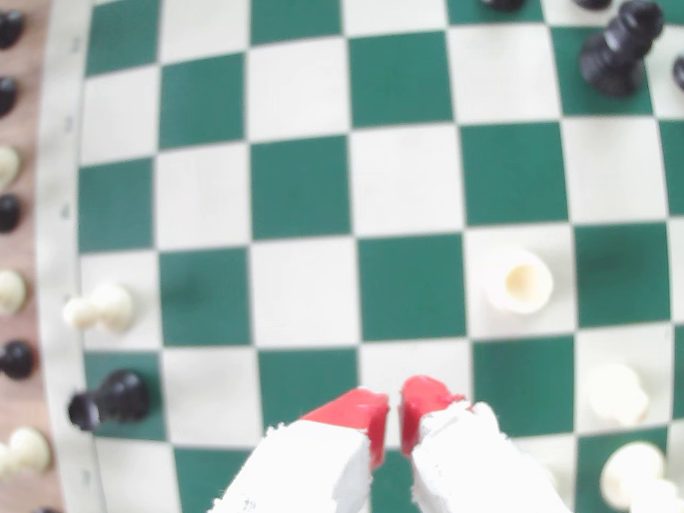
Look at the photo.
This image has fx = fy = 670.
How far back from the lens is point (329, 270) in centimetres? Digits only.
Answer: 23.0
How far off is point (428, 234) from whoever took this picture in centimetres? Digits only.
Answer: 22.4
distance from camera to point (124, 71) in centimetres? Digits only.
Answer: 24.9
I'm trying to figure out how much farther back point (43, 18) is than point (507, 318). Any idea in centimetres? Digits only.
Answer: 4.4
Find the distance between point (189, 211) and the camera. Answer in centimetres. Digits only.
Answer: 24.0
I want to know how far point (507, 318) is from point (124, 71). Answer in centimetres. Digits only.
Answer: 17.7
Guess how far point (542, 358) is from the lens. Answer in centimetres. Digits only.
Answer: 21.5
